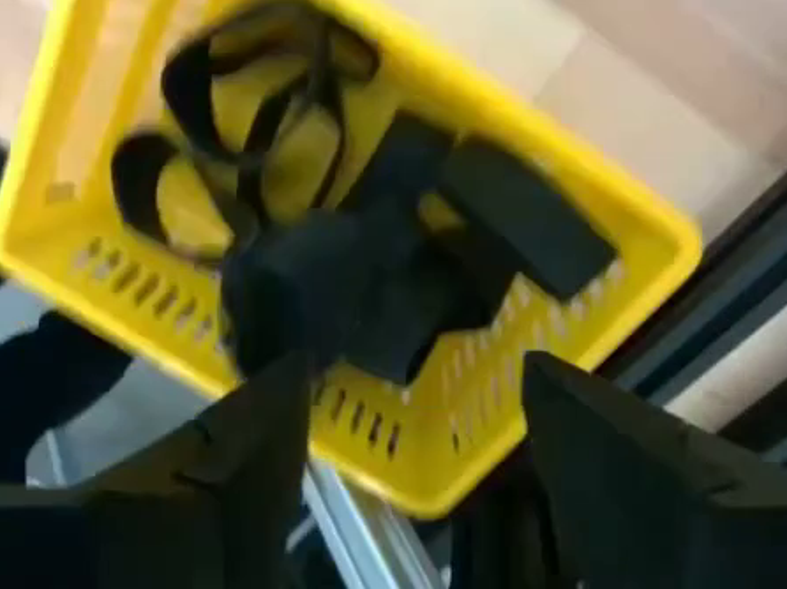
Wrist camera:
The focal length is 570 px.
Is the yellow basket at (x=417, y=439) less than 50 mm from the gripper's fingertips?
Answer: no
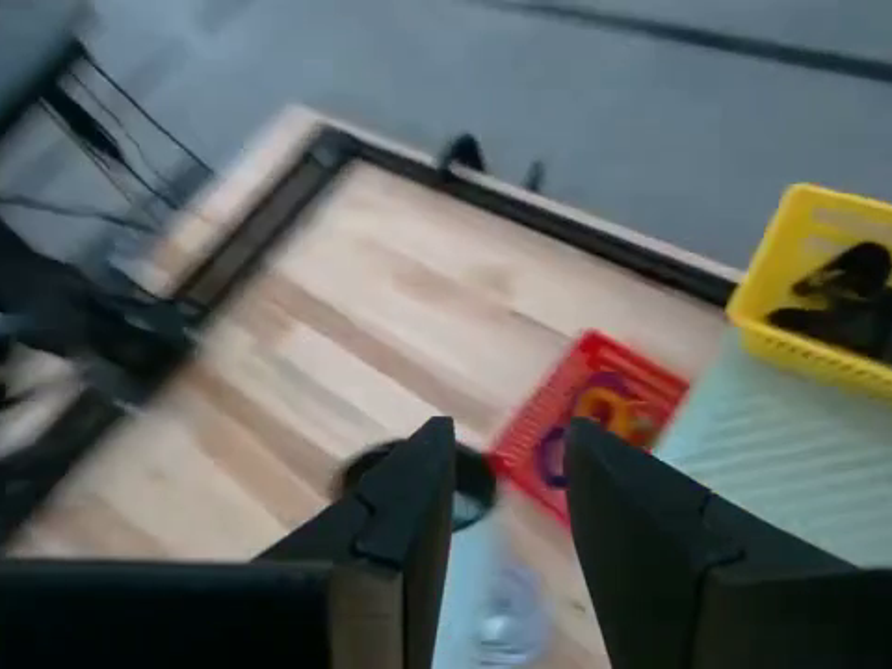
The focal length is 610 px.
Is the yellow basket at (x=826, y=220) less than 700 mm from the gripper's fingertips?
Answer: yes
